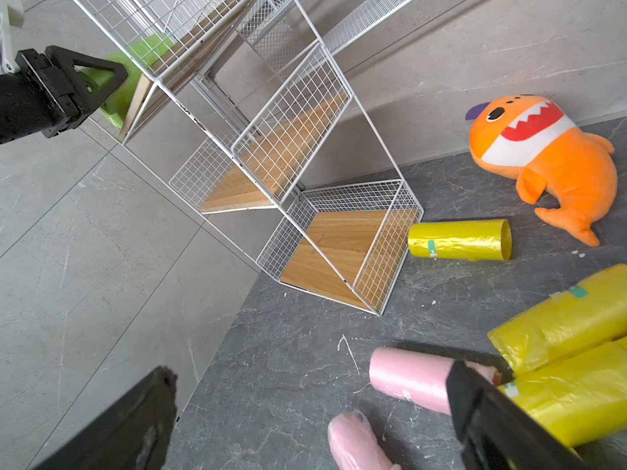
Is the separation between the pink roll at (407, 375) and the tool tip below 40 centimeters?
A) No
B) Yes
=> B) Yes
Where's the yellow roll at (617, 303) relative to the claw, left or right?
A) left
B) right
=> B) right
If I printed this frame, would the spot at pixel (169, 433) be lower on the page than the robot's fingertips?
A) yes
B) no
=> A) yes
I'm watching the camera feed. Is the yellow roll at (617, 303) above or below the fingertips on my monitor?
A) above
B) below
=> A) above
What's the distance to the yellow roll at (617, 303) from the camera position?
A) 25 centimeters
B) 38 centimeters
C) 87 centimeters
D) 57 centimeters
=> A) 25 centimeters
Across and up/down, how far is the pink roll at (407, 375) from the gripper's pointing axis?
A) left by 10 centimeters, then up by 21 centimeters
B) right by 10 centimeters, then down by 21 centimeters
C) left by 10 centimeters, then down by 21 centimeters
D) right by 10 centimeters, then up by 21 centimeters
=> B) right by 10 centimeters, then down by 21 centimeters
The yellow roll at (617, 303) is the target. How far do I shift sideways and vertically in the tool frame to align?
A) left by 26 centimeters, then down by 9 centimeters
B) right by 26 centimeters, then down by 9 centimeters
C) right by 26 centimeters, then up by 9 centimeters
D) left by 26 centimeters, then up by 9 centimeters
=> B) right by 26 centimeters, then down by 9 centimeters
